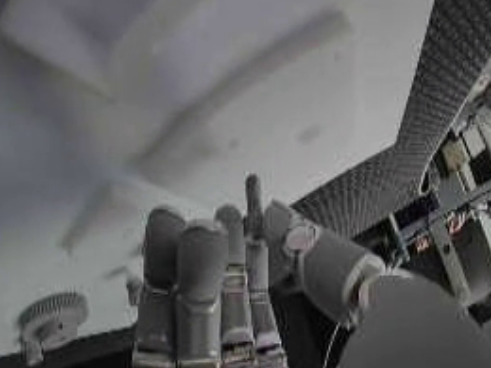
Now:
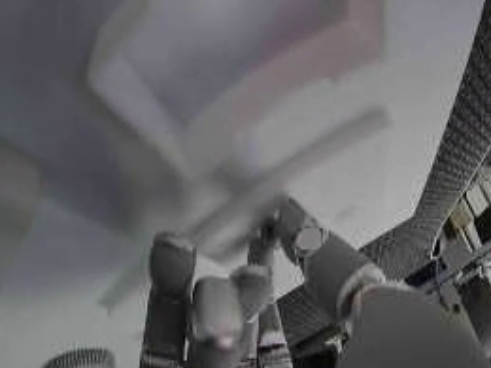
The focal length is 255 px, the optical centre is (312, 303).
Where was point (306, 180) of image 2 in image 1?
[259, 95]
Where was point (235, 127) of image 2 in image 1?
[166, 42]
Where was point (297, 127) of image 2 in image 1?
[237, 36]
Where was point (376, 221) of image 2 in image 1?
[351, 146]
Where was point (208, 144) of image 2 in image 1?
[140, 64]
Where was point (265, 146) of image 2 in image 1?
[204, 59]
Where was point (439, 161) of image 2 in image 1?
[419, 83]
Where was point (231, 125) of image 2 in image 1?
[161, 41]
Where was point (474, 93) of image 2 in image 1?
[457, 9]
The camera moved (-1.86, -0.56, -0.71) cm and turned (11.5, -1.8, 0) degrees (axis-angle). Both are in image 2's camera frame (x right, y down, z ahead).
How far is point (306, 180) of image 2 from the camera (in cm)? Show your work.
Match in image 1: (259, 95)
Lens distortion: too large to triangulate
Depth: about 12.4 cm
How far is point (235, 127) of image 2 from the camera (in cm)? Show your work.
Match in image 1: (166, 42)
Lens distortion: too large to triangulate
Depth: about 7.9 cm
